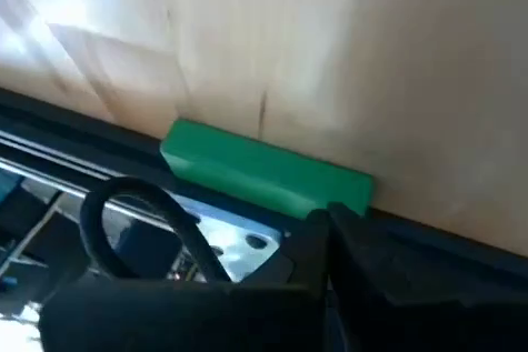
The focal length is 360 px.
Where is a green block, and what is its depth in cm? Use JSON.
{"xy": [291, 183], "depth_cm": 12.7}
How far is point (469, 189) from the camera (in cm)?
11.1
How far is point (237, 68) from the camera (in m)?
0.102
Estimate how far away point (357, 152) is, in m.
0.116
